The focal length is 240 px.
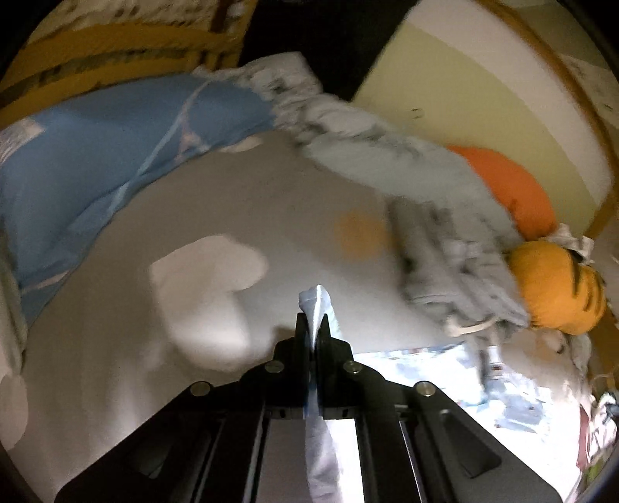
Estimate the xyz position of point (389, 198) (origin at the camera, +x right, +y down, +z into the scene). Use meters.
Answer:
(0.175, -0.131, 0.491)

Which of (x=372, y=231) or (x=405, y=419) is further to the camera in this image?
(x=372, y=231)

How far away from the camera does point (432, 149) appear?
56.5 cm

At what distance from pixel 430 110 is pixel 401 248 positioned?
0.70 m

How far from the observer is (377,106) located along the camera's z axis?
2.397 ft

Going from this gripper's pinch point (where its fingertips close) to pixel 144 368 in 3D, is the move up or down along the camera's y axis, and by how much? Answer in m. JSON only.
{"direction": "down", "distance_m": 0.045}

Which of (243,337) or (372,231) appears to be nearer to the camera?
(243,337)

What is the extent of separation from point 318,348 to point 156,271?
173 mm

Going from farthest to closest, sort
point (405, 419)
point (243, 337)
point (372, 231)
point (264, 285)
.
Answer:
point (372, 231) → point (264, 285) → point (243, 337) → point (405, 419)

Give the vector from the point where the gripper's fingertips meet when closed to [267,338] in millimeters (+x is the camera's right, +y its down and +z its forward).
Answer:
(-34, 31, 57)

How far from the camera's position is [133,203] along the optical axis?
0.23 m

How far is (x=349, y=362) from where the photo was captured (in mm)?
80

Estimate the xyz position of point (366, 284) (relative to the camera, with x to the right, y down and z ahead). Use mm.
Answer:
(69, 32, 278)

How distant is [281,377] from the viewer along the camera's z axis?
0.243 ft

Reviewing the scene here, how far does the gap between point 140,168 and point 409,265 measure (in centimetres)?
38.8

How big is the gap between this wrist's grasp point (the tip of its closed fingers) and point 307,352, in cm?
3.9

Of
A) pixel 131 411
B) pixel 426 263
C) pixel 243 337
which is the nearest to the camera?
pixel 131 411

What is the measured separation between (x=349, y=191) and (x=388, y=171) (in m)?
0.15

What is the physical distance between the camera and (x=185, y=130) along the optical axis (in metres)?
0.30

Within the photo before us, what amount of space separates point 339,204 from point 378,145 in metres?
0.26

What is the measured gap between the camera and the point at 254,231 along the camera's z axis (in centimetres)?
27.1

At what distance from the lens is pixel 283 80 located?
59.7 centimetres

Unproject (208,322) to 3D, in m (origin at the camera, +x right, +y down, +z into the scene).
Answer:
(-0.081, 0.052, 0.176)

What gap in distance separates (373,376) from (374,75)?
93.1cm

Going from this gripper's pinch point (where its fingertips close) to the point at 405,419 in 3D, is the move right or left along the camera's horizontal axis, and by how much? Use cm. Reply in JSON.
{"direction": "right", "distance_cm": 3.2}

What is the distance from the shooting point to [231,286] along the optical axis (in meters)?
0.21
